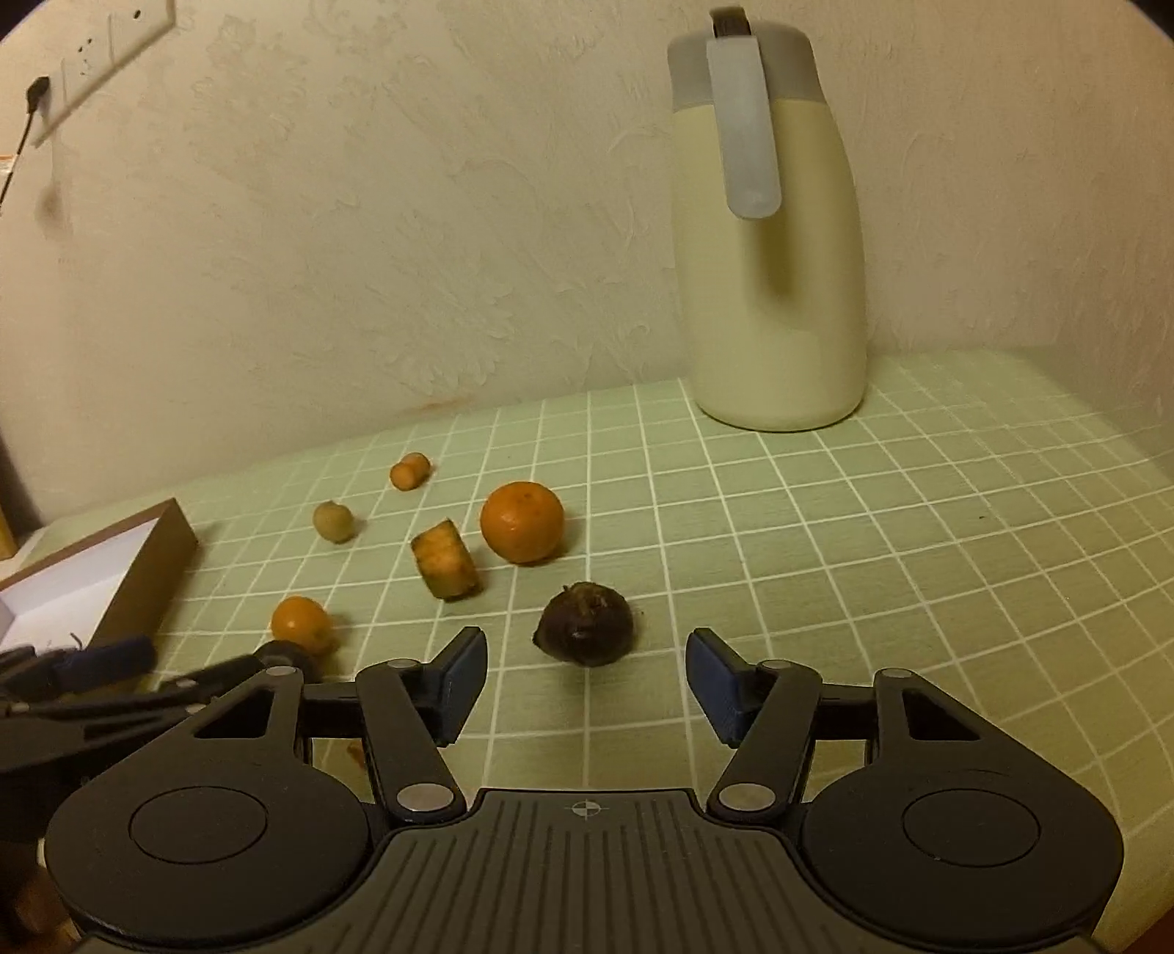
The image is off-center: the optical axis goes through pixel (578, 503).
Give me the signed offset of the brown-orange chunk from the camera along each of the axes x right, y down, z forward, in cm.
(-6.6, 2.6, 25.4)
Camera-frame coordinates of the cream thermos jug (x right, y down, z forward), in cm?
(10.5, -14.8, 27.2)
